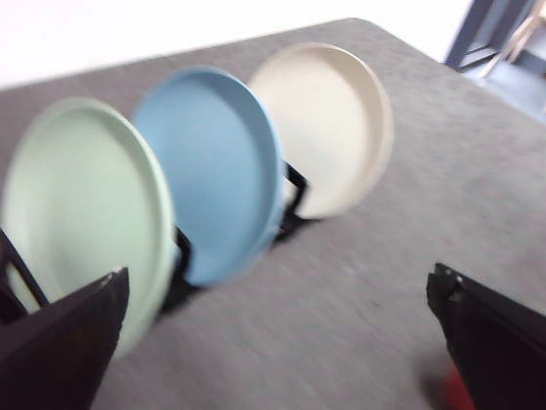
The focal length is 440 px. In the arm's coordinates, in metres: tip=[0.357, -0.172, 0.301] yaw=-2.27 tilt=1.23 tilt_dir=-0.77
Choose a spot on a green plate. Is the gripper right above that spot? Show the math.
Green plate: at (87, 211)
Spot straight below the gripper: below the picture
Error right in the picture ≈ -0.138 m
Error up in the picture ≈ 0.206 m
Picture right, in the arm's axes = (cos(yaw), sin(yaw)) = (cos(-2.27), sin(-2.27)) = (-0.644, -0.765)
Picture up, in the arm's axes = (-sin(yaw), cos(yaw)) = (0.765, -0.644)
Move = error right × picture right + error up × picture up = -0.138 × (-0.644, -0.765) + 0.206 × (0.765, -0.644) = (0.246, -0.027) m
Goal = tip + move = (0.357, -0.172) + (0.246, -0.027) = (0.603, -0.199) m
Distance to move = √(0.246² + (-0.027)²) = 0.247 m
Lined up (within 0.02 m)? 0.247 ≥ 0.02, so no
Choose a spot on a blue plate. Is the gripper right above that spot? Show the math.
Blue plate: at (209, 133)
Spot straight below the gripper: below the picture
Error right in the picture ≈ -0.045 m
Error up in the picture ≈ 0.301 m
Picture right, in the arm's axes = (cos(yaw), sin(yaw)) = (cos(-2.27), sin(-2.27)) = (-0.644, -0.765)
Picture up, in the arm's axes = (-sin(yaw), cos(yaw)) = (0.765, -0.644)
Move = error right × picture right + error up × picture up = -0.045 × (-0.644, -0.765) + 0.301 × (0.765, -0.644) = (0.259, -0.159) m
Goal = tip + move = (0.357, -0.172) + (0.259, -0.159) = (0.616, -0.331) m
Distance to move = √(0.259² + (-0.159)²) = 0.304 m
Lined up (within 0.02 m)? 0.304 ≥ 0.02, so no
